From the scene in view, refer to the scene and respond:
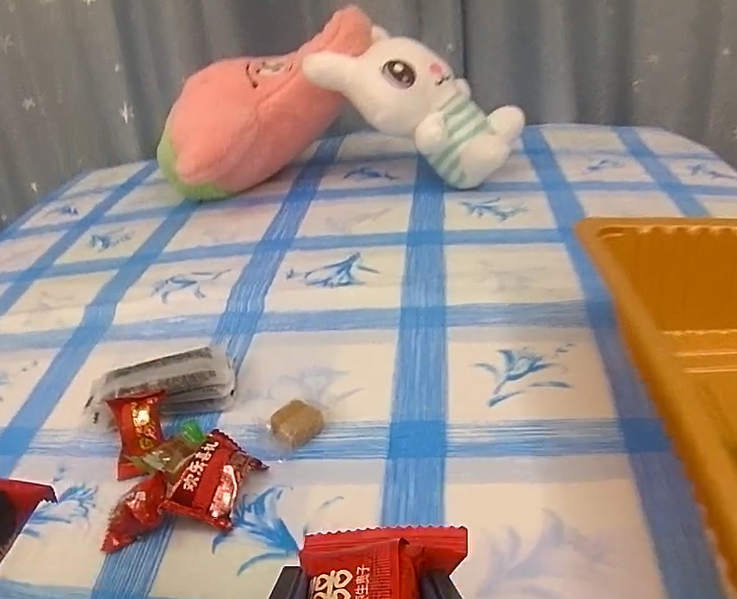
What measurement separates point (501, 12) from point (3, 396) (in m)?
0.668

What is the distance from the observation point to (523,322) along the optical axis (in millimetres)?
377

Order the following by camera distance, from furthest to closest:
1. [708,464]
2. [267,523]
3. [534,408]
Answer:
[534,408] → [267,523] → [708,464]

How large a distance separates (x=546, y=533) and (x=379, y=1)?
634 mm

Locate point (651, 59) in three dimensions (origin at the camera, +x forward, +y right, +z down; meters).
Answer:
(0.749, 0.361, -0.328)

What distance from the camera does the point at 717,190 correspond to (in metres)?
0.548

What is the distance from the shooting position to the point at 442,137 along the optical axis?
1.742ft

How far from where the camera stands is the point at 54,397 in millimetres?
366

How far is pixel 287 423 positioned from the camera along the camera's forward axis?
305 millimetres

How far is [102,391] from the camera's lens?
0.331 metres

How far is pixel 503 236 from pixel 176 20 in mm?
546

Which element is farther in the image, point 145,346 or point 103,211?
point 103,211

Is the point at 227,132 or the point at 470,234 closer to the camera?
the point at 470,234

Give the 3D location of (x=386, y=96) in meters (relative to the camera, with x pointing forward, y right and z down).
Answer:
(0.519, 0.015, -0.170)

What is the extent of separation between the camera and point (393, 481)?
278 millimetres

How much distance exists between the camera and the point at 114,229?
0.597 metres

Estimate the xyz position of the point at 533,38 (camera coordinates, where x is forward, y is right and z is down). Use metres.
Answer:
(0.719, 0.194, -0.321)

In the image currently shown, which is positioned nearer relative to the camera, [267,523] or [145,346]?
[267,523]

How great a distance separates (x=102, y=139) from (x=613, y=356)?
29.84 inches

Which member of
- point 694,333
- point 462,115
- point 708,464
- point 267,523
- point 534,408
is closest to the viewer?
point 708,464

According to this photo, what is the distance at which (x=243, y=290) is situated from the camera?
440 millimetres

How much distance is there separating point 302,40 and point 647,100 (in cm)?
46.4

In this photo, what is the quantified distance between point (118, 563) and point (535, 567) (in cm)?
17.8
